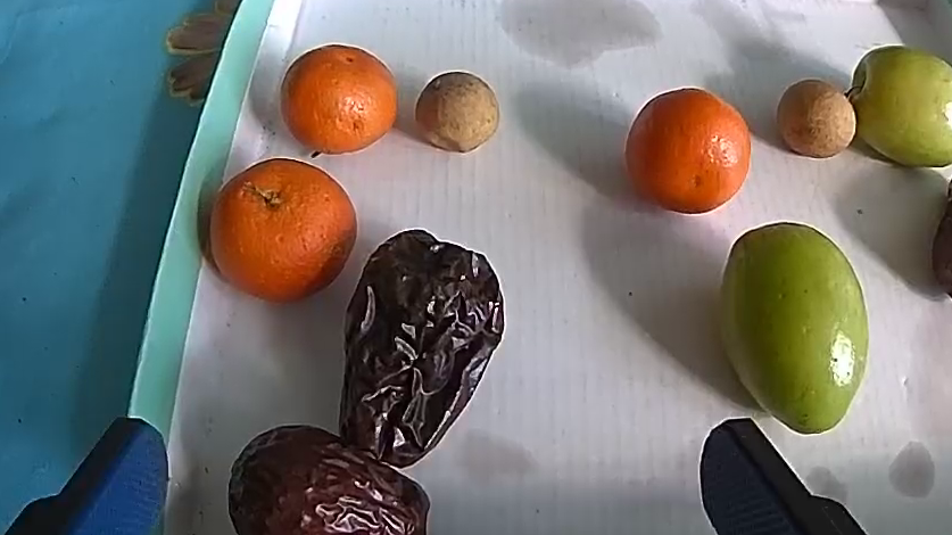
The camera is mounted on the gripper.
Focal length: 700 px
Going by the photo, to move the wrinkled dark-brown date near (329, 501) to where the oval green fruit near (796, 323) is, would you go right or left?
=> right
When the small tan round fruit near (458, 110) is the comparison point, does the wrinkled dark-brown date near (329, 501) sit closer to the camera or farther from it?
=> closer
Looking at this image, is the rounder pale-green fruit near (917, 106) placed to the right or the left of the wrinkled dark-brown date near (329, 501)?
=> right
